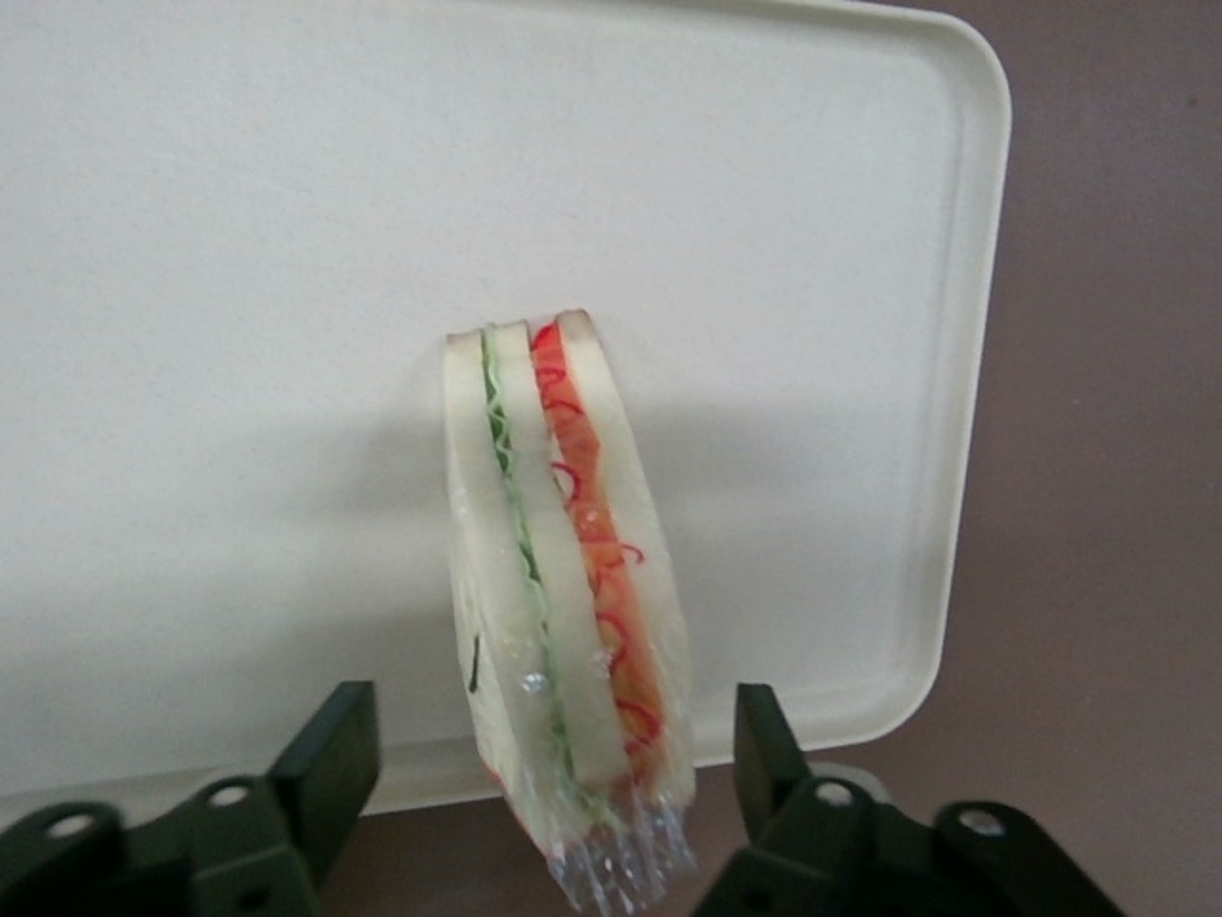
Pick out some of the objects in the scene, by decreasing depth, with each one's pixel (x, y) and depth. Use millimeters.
- white tray: [241, 241]; 211 mm
- wrapped sandwich: [573, 654]; 171 mm

